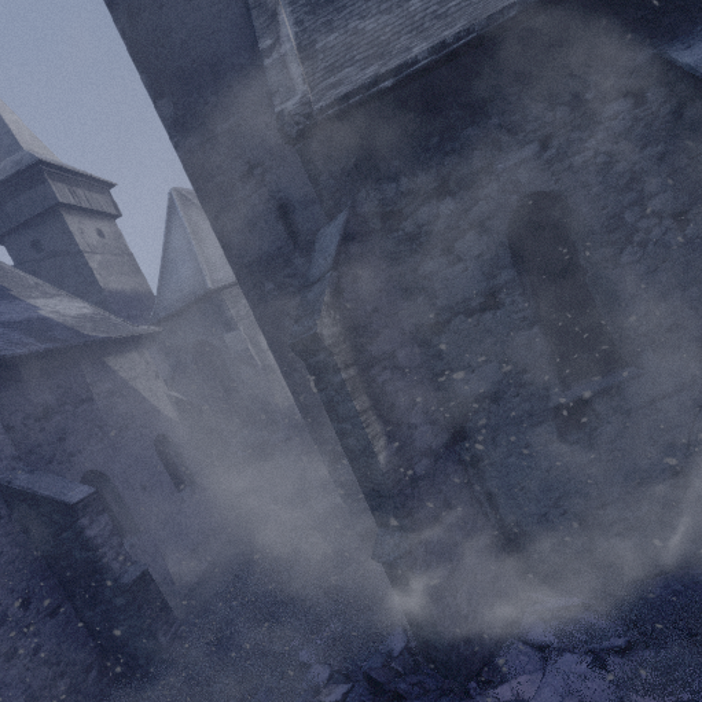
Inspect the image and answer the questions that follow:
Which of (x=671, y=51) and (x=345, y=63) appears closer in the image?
(x=671, y=51)

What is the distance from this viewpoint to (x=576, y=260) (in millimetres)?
5627

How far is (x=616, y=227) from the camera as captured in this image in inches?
205

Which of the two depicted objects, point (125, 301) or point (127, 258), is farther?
point (127, 258)

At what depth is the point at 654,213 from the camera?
511 centimetres

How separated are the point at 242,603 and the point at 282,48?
1056cm

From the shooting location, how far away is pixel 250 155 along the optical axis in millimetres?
8275

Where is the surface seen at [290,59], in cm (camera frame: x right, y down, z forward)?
(-77, -378, 592)

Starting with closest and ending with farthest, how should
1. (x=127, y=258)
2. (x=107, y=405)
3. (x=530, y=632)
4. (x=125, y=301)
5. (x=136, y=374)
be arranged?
(x=530, y=632) < (x=107, y=405) < (x=136, y=374) < (x=125, y=301) < (x=127, y=258)

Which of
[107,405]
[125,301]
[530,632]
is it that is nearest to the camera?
[530,632]

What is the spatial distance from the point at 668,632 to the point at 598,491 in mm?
1667

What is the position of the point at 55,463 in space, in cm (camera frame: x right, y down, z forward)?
(-670, 260, 1036)

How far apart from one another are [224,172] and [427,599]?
776 centimetres

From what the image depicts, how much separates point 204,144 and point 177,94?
0.99 metres

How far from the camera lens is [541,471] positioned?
5761 millimetres

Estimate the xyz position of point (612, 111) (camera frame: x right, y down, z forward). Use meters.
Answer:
(3.05, -2.78, 5.05)

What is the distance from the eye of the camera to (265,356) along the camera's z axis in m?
15.3

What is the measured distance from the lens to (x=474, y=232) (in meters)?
5.49

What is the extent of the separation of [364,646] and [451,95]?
7.85 m

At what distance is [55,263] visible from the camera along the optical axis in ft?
62.4

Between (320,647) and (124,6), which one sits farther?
(124,6)

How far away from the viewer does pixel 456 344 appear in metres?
5.72

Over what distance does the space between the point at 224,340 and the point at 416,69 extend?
11859 millimetres
